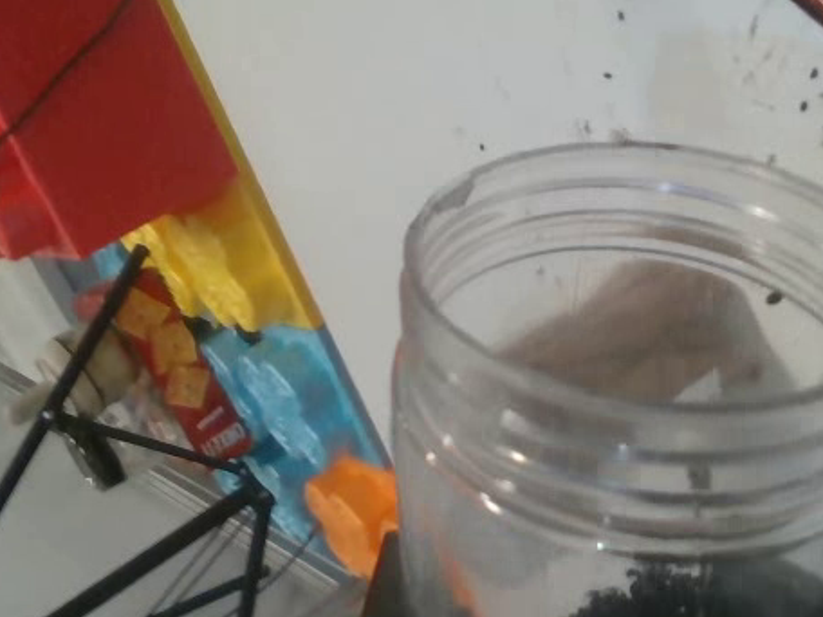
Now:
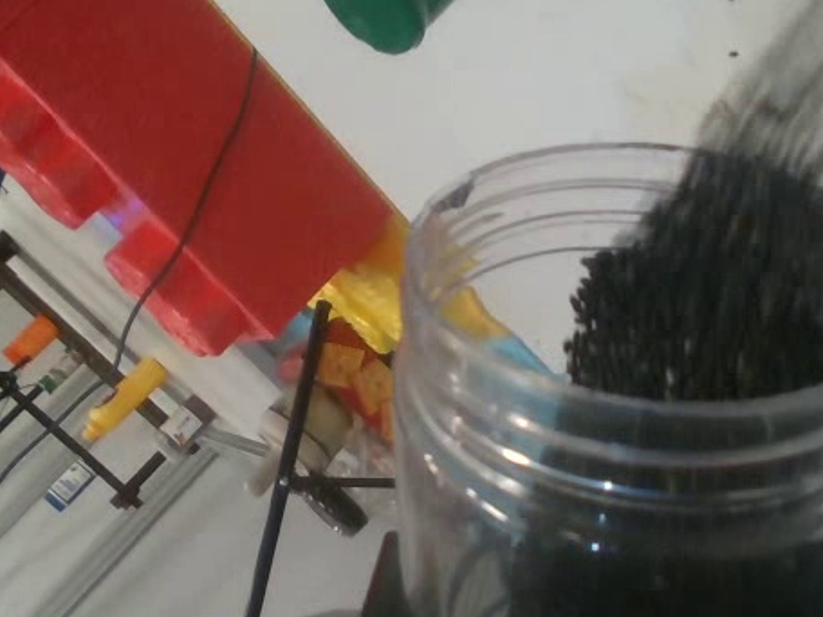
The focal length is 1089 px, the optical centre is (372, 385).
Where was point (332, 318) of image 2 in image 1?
[147, 266]
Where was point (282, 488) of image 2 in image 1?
[44, 421]
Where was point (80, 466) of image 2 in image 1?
out of view
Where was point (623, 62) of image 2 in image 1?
[505, 57]
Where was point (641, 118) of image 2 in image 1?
[506, 119]
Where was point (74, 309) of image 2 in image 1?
out of view
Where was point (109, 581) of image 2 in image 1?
out of view
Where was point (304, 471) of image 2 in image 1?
[72, 411]
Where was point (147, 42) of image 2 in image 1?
out of view
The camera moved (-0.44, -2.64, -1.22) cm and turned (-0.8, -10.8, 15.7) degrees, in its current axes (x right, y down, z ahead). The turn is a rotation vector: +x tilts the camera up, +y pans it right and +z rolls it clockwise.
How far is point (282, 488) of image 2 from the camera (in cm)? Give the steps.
In image 1: (44, 421)
Lens distortion: small
With the camera's turn undone = (44, 421) rotated by (0.8, 10.8, -15.7) degrees = (275, 462)
Shift in y = 462 - 488 = -26 px
Pixels from centre = 462 - 385 = 77 px
Depth = (focal length · move down - pixels from centre · move ahead) / shift = (1089 · (-2.64) - 77 · (-1.22)) / (-26) = (-2874.96 - (-93.94)) / (-26) = -2781.02 / (-26) = 107.0 cm
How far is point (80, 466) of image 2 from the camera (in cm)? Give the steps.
In image 1: out of view, so can't triangulate
Depth by eye ≈ 212.3 cm
